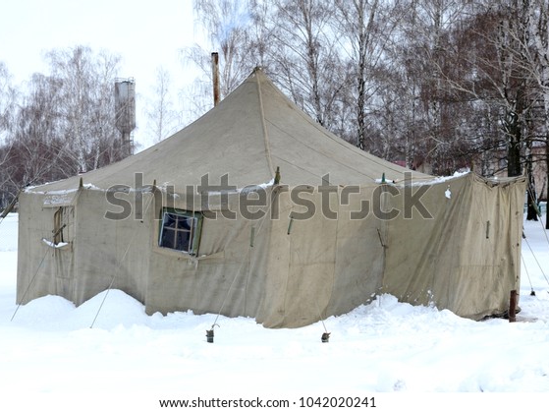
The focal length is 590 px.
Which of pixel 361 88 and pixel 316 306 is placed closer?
pixel 316 306

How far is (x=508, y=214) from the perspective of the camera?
763 cm

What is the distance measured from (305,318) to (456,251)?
1.92 meters

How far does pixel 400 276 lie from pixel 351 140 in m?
15.2

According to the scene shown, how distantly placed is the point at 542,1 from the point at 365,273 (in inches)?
397

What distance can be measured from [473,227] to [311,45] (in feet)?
39.6

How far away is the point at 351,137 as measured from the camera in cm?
2199

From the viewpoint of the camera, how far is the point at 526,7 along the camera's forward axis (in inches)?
558

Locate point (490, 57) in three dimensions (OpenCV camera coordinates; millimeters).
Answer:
(5715, -3923, 15727)

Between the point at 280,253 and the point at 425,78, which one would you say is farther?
the point at 425,78

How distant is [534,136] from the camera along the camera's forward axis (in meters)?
15.6

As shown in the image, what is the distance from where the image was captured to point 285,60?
59.2 ft

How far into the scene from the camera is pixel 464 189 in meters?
6.85

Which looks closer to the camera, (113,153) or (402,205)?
(402,205)

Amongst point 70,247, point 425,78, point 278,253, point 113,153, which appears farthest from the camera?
point 113,153

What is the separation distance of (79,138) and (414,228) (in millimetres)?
18614

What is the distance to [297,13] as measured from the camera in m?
18.0

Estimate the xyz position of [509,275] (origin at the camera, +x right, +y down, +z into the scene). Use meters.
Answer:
(3.04, 0.90, 7.71)

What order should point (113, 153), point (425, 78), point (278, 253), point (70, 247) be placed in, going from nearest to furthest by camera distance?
point (278, 253), point (70, 247), point (425, 78), point (113, 153)

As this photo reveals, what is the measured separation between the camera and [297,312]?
258 inches

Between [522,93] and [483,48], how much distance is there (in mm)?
1671

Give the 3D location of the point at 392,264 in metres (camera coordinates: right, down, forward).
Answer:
(1.46, 0.73, 7.36)

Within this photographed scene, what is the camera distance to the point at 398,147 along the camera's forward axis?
2070 centimetres
